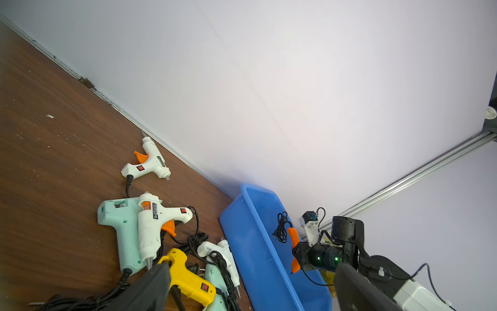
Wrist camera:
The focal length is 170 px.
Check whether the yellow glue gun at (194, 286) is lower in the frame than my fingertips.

Yes.

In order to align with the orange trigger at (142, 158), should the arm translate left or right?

To grasp the orange trigger at (142, 158), the jaws have to slide left.

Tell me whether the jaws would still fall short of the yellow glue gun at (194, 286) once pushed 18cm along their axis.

no

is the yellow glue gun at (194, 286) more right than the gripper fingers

no

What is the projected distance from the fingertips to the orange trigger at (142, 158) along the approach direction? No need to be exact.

Counting only the direction the gripper points, the orange trigger at (142, 158) is ahead of the jaw tips by 30cm.

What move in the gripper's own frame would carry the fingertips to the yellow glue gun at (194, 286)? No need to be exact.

Using the gripper's own axes, the move from the fingertips to the yellow glue gun at (194, 286) is 9cm left, 21cm down and 12cm forward.

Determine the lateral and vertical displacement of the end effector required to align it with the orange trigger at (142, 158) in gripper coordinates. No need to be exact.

Aligning the claw with the orange trigger at (142, 158) in gripper coordinates takes 24cm left and 7cm down.

